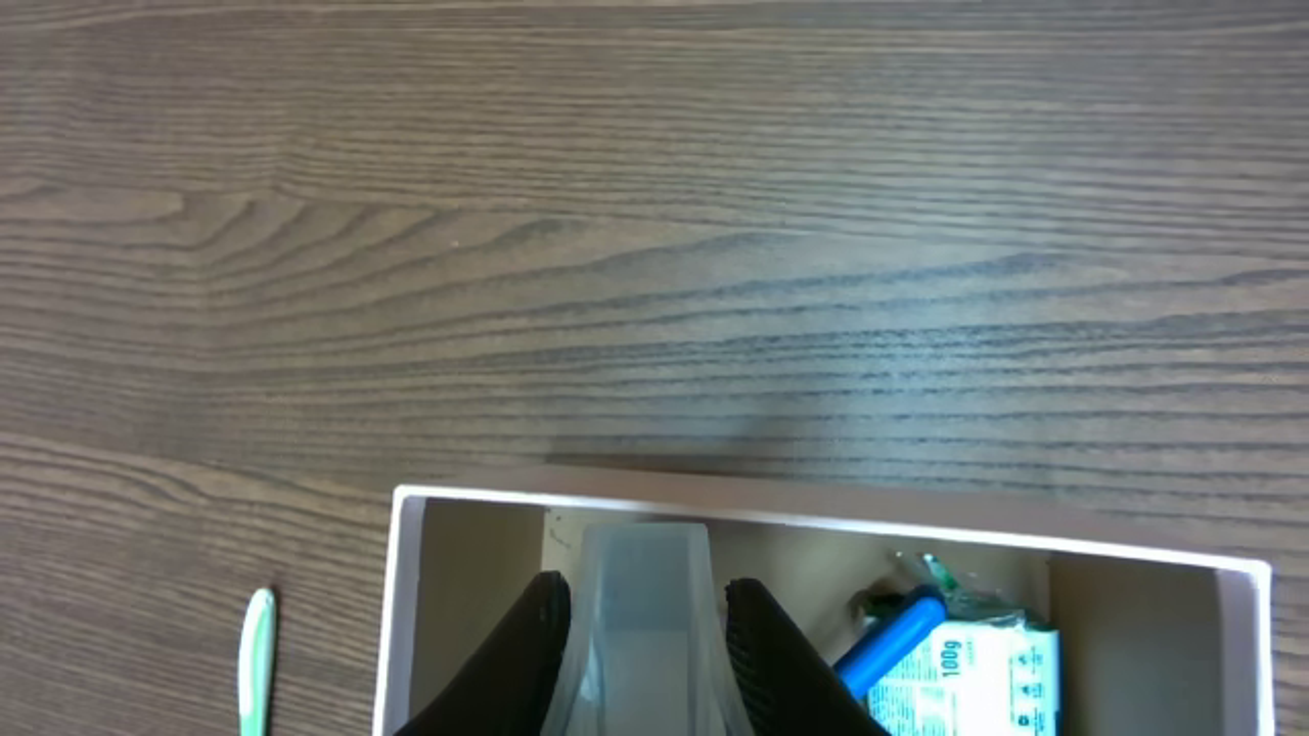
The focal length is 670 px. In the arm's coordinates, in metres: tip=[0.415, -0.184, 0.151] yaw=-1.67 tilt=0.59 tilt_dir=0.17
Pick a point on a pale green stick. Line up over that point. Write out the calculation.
Pale green stick: pixel (258, 659)
Going straight down, the gripper lands at: (727, 507)
Error right in the image ~ -0.194 m
Error up in the image ~ -0.067 m
Image right, in the arm's axes = (cos(yaw), sin(yaw)) = (cos(-1.67), sin(-1.67)) = (-0.099, -0.995)
Image up, in the arm's axes = (-sin(yaw), cos(yaw)) = (0.995, -0.099)
Move = error right * image right + error up * image up = -0.194 * (-0.099, -0.995) + (-0.067) * (0.995, -0.099) = (-0.047, 0.200) m
New position = tip + move = (0.415, -0.184) + (-0.047, 0.200) = (0.368, 0.016) m
Distance to move = sqrt((-0.047)**2 + 0.200**2) = 0.205 m
Lined up already (within 0.02 m)? 0.205 >= 0.02, so no
